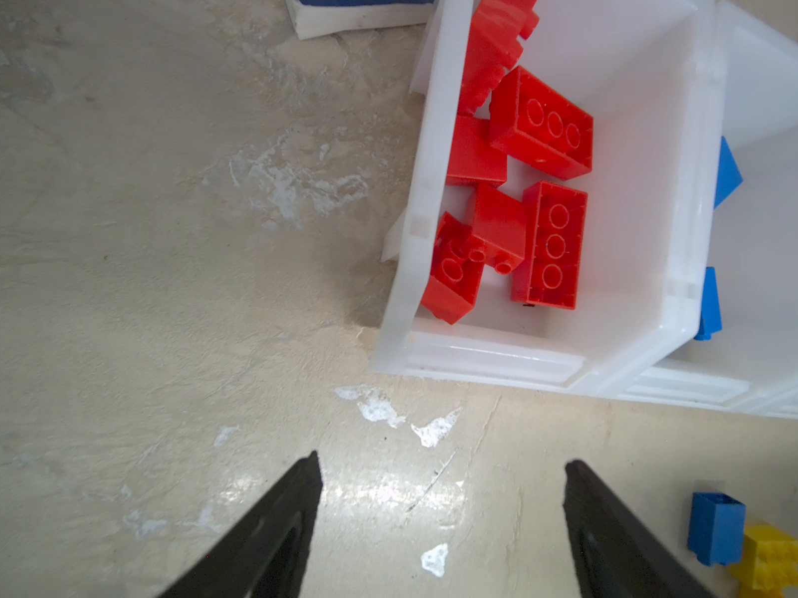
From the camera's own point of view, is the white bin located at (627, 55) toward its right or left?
right
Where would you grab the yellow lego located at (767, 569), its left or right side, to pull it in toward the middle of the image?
left
